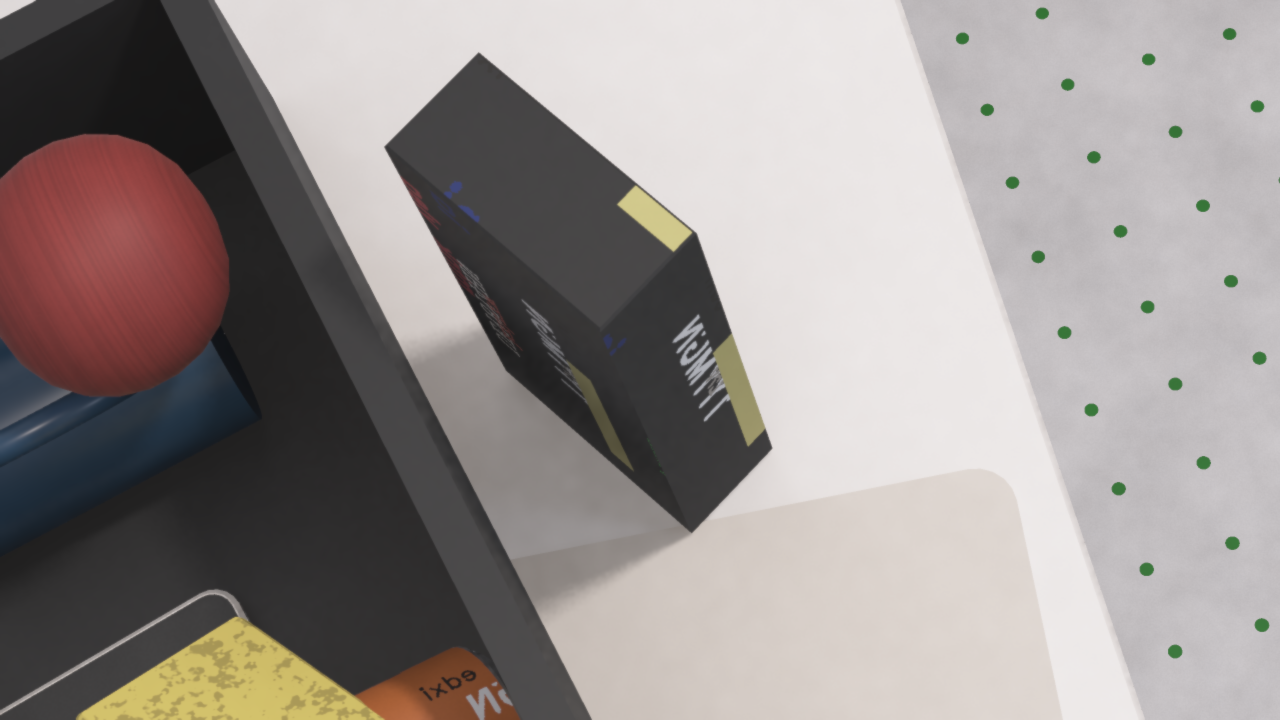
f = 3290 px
Comparing pixel <507, 416> with the box located at <585, 289>, the nearer to the camera is the box located at <585, 289>.
Comparing pixel <334, 209> with pixel <1043, 123>, the nearer to the camera is pixel <334, 209>.
Comparing pixel <964, 57> with pixel <73, 88>, the nearer to the camera is pixel <73, 88>.
From the lens, pixel <178, 629> is about one hundred four centimetres away.
Pixel <326, 506> lies at roughly one hundred five centimetres from the camera.
